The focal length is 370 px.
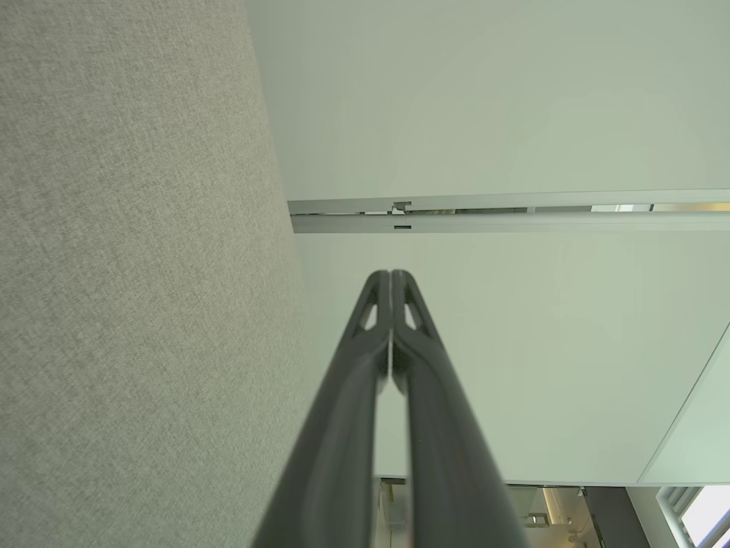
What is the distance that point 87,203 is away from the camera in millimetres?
171

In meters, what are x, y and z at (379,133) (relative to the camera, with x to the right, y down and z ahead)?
(0.029, -0.255, 0.659)

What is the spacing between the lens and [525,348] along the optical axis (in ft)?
2.96

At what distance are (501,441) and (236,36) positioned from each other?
119.2 cm

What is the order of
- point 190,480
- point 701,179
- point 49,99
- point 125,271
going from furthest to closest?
1. point 701,179
2. point 190,480
3. point 125,271
4. point 49,99

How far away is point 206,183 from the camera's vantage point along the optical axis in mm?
262

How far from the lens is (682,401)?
36.69 inches

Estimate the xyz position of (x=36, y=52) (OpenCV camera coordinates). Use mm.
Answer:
(-133, -89, 144)

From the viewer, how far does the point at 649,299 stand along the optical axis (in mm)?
782

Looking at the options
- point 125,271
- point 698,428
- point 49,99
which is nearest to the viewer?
point 49,99

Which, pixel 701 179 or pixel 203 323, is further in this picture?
pixel 701 179

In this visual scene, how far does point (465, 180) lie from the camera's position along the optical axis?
2.267 feet

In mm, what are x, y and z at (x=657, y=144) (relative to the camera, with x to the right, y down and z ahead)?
(519, -229, 613)

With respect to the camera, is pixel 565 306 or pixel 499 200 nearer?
pixel 499 200

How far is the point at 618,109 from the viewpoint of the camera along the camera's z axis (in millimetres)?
591

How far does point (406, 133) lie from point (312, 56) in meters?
0.20

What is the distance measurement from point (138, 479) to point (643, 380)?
3.643ft

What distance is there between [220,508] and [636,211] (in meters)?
0.81

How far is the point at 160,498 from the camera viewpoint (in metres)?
0.22

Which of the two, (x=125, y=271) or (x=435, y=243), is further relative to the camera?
(x=435, y=243)

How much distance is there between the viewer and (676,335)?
82.3cm

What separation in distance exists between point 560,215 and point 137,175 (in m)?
0.73

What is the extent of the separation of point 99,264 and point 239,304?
0.436ft
